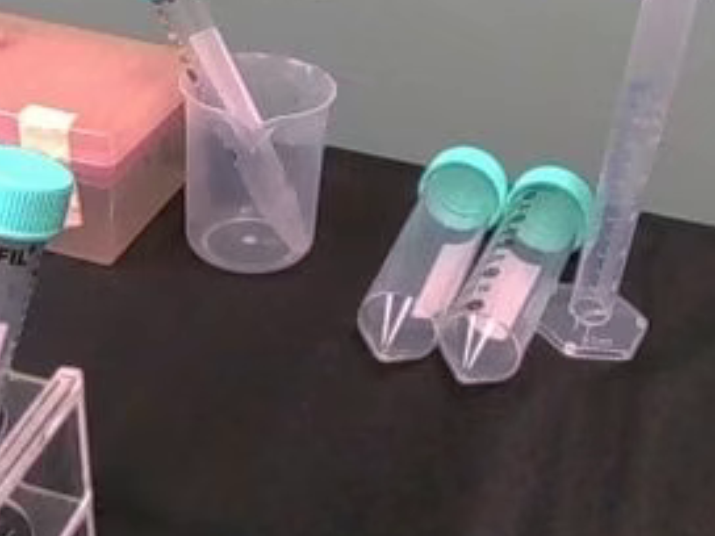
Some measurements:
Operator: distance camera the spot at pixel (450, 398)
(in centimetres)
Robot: roughly 34.0 cm
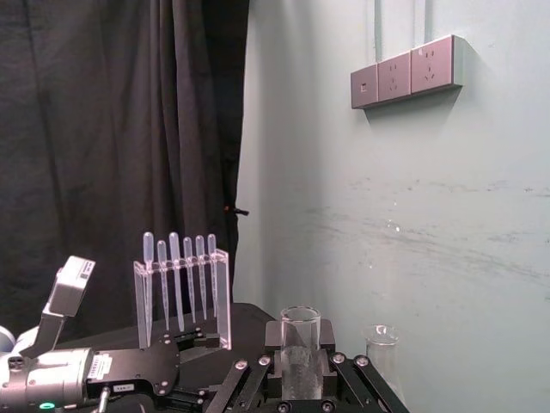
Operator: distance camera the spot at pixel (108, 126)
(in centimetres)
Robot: roughly 111.5 cm
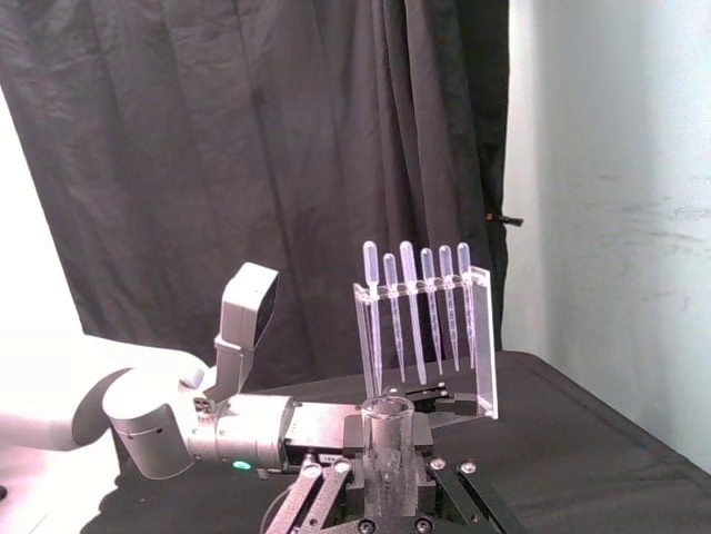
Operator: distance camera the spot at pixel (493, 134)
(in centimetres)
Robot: roughly 107.0 cm
